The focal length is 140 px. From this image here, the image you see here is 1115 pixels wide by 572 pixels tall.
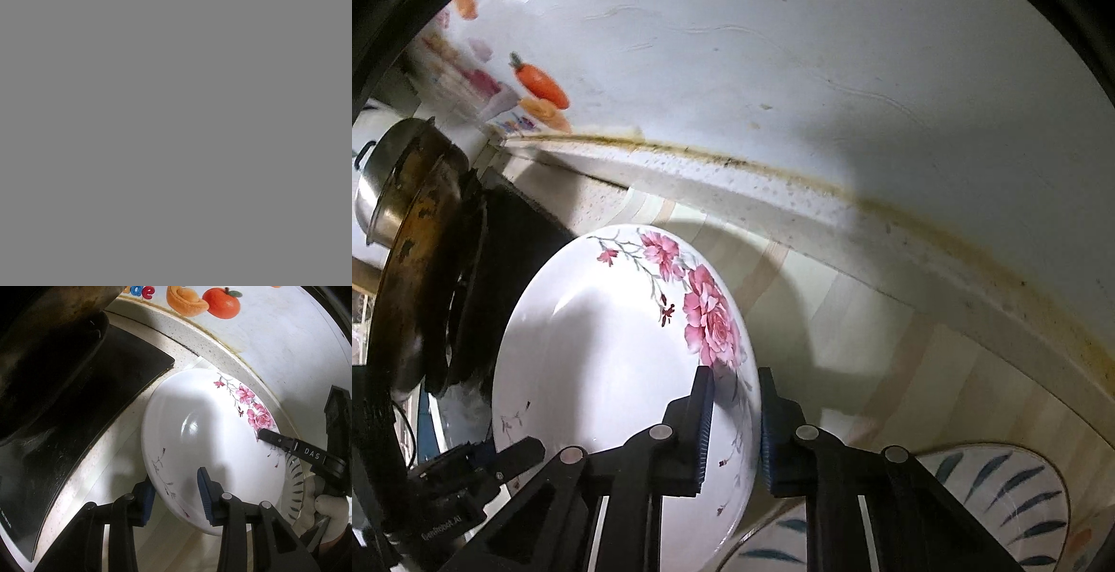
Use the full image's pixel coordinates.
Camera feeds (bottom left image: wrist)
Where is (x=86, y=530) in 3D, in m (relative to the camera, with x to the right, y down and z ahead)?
(-0.048, 0.050, 0.045)

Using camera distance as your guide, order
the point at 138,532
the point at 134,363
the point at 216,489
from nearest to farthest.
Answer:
the point at 216,489 → the point at 138,532 → the point at 134,363

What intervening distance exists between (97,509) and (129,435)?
0.096m

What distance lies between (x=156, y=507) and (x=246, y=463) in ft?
0.448

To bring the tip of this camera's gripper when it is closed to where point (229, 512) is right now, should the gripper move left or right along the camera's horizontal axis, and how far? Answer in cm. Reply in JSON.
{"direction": "right", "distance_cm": 2.9}

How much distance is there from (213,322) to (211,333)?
1.05 inches

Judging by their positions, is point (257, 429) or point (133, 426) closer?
point (133, 426)

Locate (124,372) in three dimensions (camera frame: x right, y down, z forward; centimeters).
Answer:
(-7.2, -8.8, 16.3)

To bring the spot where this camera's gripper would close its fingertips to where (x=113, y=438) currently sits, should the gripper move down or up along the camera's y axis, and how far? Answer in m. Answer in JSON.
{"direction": "up", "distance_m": 0.032}

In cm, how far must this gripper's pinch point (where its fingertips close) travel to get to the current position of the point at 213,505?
6.3

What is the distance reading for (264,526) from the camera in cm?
4.7

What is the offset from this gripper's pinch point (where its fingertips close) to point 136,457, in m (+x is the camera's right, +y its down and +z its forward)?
(-0.045, -0.011, 0.012)

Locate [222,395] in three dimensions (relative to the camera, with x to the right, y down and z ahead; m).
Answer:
(0.066, -0.058, 0.182)

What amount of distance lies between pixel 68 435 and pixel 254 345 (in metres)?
0.333

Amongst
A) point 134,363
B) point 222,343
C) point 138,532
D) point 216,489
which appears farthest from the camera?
point 222,343

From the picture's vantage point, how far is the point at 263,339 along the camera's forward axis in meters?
0.165

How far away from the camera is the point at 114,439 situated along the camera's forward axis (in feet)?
0.456

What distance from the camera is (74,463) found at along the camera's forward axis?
0.112 meters

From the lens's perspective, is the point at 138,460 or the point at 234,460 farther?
the point at 234,460

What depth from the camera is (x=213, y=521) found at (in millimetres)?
64

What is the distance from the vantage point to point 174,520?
0.134 meters

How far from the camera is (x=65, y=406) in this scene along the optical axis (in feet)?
0.390

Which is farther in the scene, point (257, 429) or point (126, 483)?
point (257, 429)

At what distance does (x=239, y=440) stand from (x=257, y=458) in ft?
0.137

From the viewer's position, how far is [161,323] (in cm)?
21.9

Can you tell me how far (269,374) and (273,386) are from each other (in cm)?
3.1

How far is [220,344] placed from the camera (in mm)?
219
